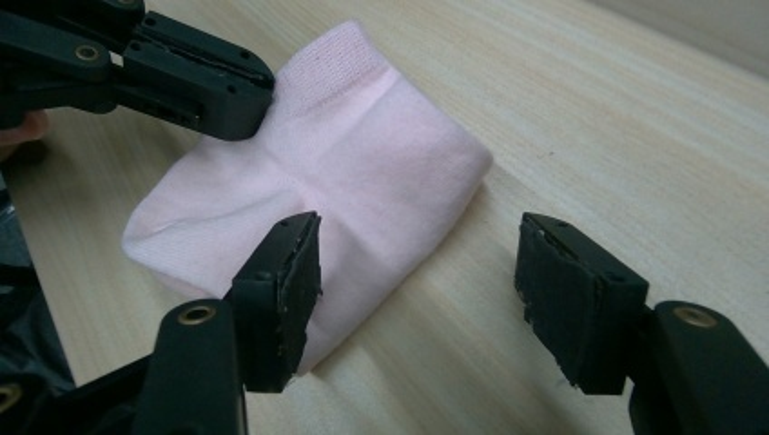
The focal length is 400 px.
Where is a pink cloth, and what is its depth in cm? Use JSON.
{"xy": [356, 154], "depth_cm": 10.1}
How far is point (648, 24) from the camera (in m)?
0.13
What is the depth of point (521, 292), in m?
0.10
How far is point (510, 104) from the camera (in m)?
0.13
